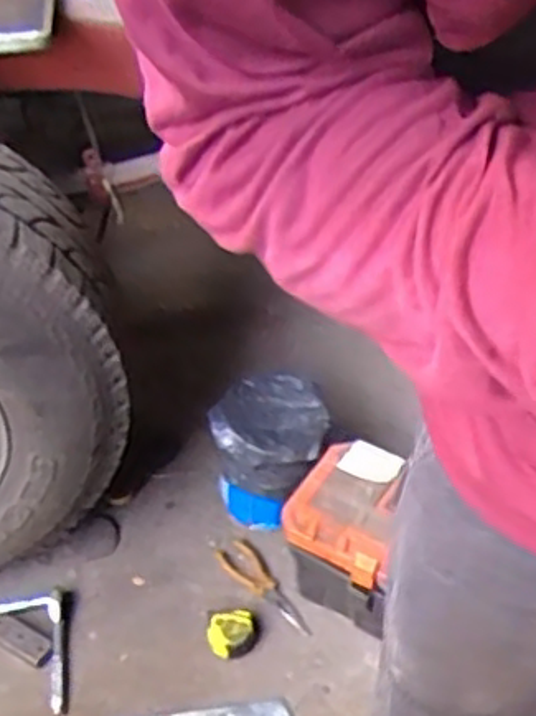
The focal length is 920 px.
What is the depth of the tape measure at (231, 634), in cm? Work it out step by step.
Edges: (205, 633), (257, 633)
Physical span across the line of sight ≈ 7.6 cm
Span in the image = 257 - 205 = 52 px
Depth = focal length · physical span / span in the image = 920 · 7.6 / 52 = 134.5 cm
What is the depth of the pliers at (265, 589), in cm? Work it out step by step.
Edges: (222, 544), (311, 634)
Physical span across the line of sight ≈ 19.7 cm
Span in the image = √((311 - 222)² + (634 - 544)²) = 127 px
Depth = focal length · physical span / span in the image = 920 · 19.7 / 127 = 142.7 cm
